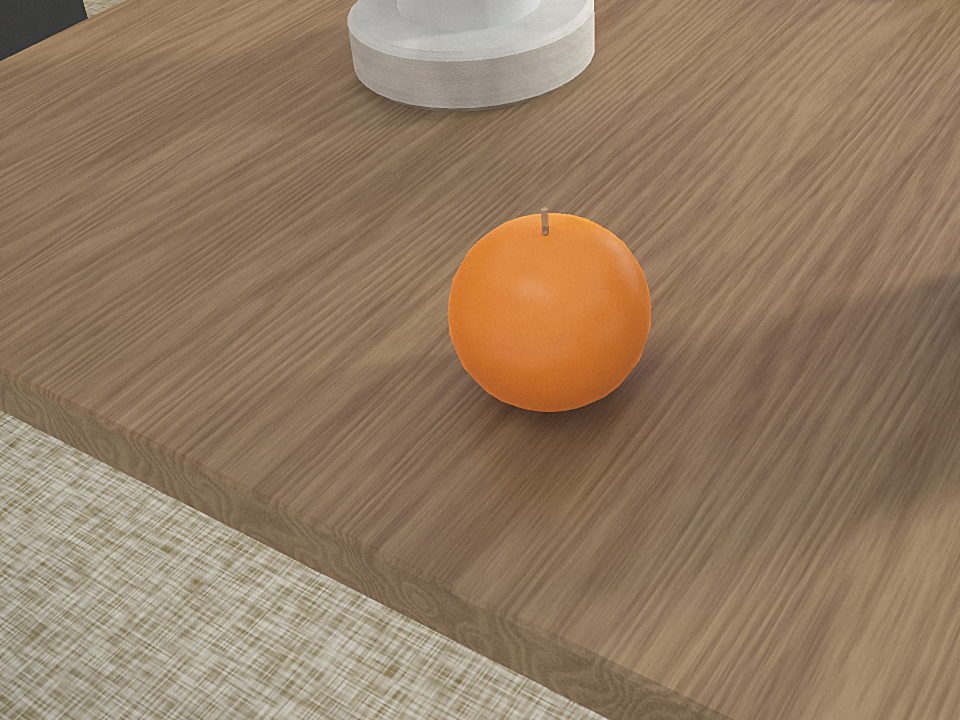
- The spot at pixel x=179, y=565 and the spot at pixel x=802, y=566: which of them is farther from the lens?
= spot at pixel x=179, y=565
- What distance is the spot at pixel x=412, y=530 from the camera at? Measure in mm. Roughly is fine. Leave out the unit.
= 399
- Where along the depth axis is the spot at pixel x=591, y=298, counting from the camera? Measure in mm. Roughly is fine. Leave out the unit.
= 397
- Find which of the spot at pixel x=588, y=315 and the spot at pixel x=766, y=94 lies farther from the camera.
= spot at pixel x=766, y=94
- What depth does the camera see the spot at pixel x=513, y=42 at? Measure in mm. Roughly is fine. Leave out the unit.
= 618
